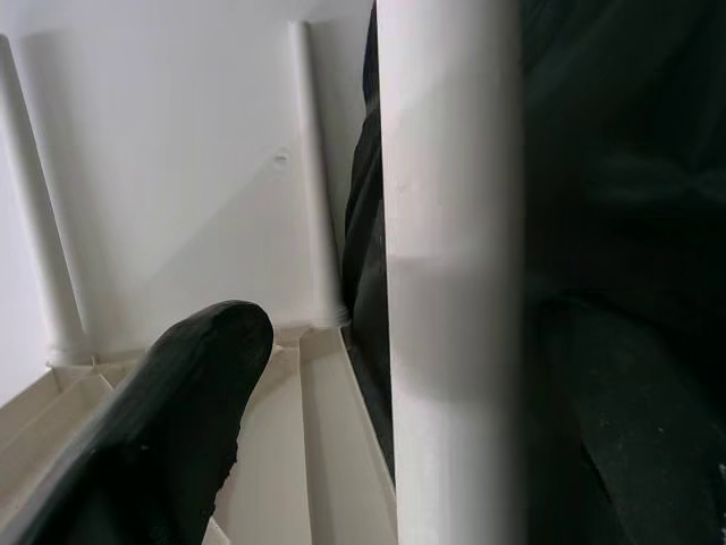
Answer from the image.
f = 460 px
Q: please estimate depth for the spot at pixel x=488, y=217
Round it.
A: I'd estimate 10 cm.
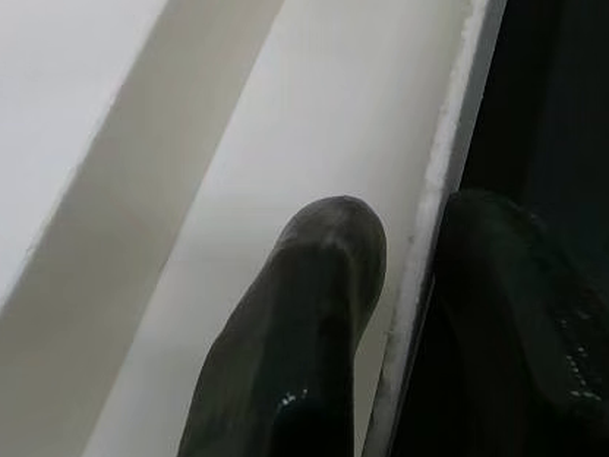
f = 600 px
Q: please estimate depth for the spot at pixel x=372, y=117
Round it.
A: I'd estimate 16 cm.
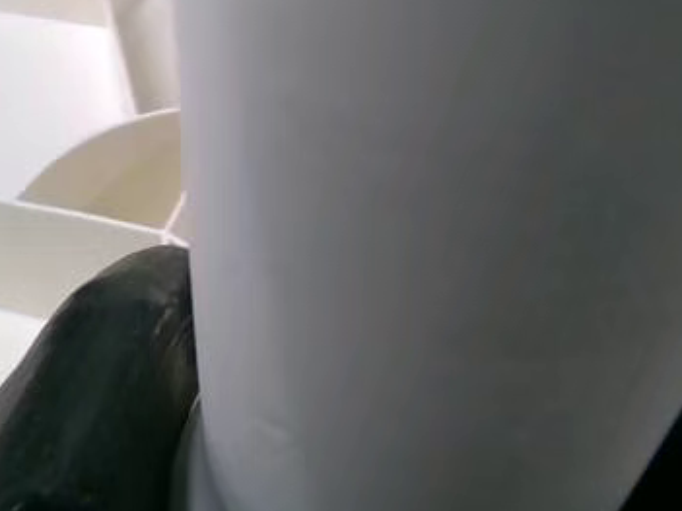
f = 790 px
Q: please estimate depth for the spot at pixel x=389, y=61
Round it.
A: I'd estimate 4 cm.
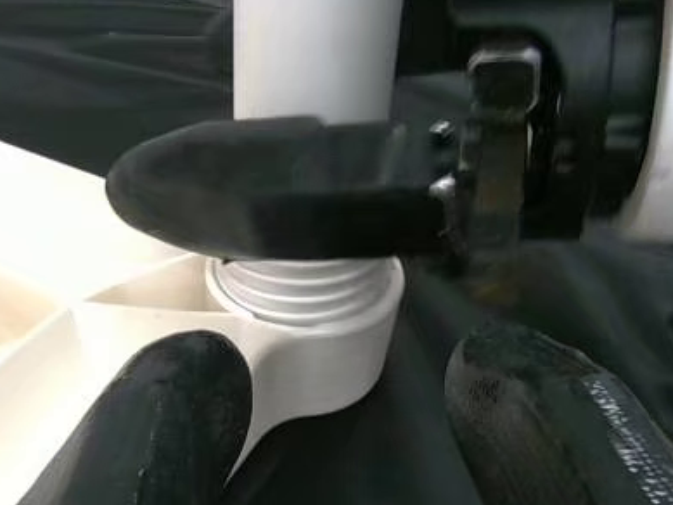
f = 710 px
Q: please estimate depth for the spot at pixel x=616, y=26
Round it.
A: I'd estimate 12 cm.
